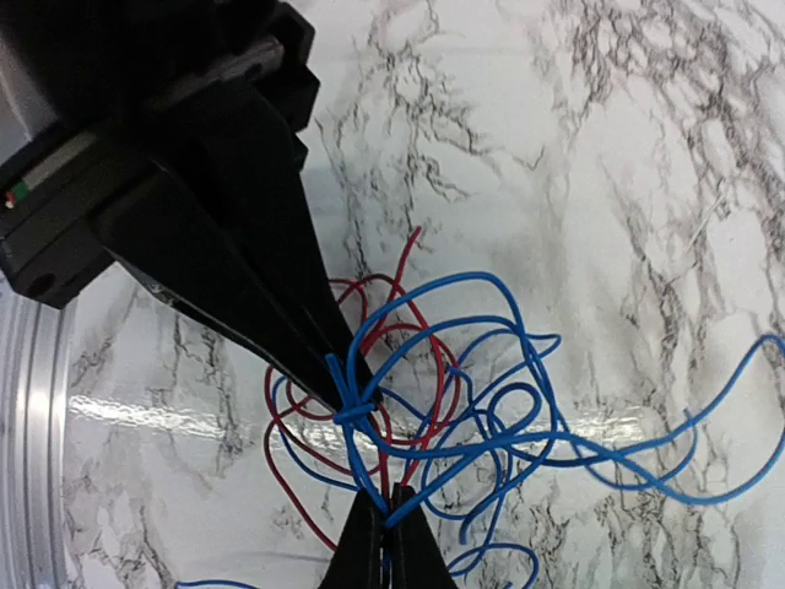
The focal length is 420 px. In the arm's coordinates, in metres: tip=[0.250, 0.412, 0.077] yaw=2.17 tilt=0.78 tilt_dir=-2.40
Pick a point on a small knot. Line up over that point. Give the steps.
Small knot: at (345, 416)
Going straight down, the gripper lands at: (408, 476)
Gap right in the image ≈ -0.011 m
Gap up in the image ≈ 0.022 m
Image right, in the arm's axes = (cos(yaw), sin(yaw)) = (cos(2.17), sin(2.17)) = (-0.564, 0.826)
Image up, in the arm's axes = (-sin(yaw), cos(yaw)) = (-0.826, -0.564)
Move = gap right × image right + gap up × image up = -0.011 × (-0.564, 0.826) + 0.022 × (-0.826, -0.564) = (-0.012, -0.021) m
New position = tip + move = (0.250, 0.412) + (-0.012, -0.021) = (0.238, 0.391) m
Distance to move = √((-0.012)² + (-0.021)²) = 0.024 m
Lined up before moving (within 0.02 m)? 0.024 ≥ 0.02, so no
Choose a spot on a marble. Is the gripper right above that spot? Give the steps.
Marble: at (582, 150)
Going straight down, the gripper lands at: (408, 476)
Gap right in the image ≈ 0.090 m
Gap up in the image ≈ 0.142 m
Image right, in the arm's axes = (cos(yaw), sin(yaw)) = (cos(2.17), sin(2.17)) = (-0.564, 0.826)
Image up, in the arm's axes = (-sin(yaw), cos(yaw)) = (-0.826, -0.564)
Move = gap right × image right + gap up × image up = 0.090 × (-0.564, 0.826) + 0.142 × (-0.826, -0.564) = (-0.168, -0.006) m
New position = tip + move = (0.250, 0.412) + (-0.168, -0.006) = (0.082, 0.406) m
Distance to move = √((-0.168)² + (-0.006)²) = 0.168 m
Lined up (within 0.02 m)? 0.168 ≥ 0.02, so no
